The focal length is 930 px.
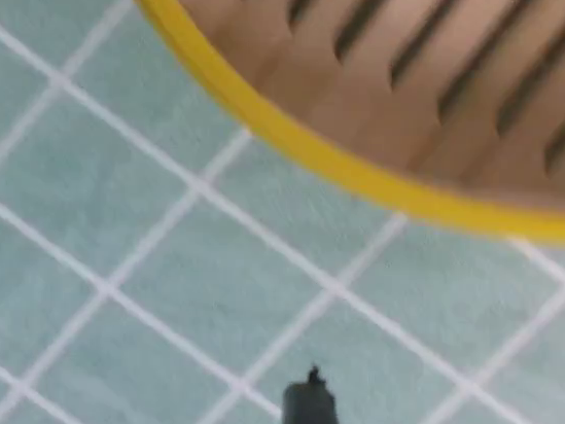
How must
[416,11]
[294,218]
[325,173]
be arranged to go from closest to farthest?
[325,173] → [416,11] → [294,218]

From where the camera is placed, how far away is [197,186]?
24.7cm

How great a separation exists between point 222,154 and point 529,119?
0.076 meters

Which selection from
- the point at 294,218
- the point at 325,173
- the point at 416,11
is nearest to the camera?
the point at 325,173

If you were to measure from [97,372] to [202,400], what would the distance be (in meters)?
0.031

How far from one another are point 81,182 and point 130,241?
0.021 m

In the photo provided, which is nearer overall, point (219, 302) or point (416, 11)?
point (416, 11)

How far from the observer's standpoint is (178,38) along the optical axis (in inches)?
6.95

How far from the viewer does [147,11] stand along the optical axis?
0.181 meters

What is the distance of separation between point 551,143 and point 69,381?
14.1 cm

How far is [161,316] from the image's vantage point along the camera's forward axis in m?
0.255

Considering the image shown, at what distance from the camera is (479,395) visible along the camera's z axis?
0.861ft

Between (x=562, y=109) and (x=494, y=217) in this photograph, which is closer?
(x=494, y=217)

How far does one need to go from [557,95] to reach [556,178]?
0.063 ft

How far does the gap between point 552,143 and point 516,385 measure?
0.238 ft

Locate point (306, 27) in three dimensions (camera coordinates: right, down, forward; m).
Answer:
(0.005, -0.043, 0.219)

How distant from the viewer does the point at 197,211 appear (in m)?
0.249

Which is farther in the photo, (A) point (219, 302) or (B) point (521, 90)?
(A) point (219, 302)

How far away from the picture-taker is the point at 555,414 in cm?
26.4

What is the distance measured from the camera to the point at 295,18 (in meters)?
0.220

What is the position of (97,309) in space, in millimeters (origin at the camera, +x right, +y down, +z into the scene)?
(-51, 27, 254)

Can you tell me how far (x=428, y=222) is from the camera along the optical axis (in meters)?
0.251

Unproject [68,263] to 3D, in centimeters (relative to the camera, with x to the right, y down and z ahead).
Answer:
(-5.8, 1.4, 25.1)
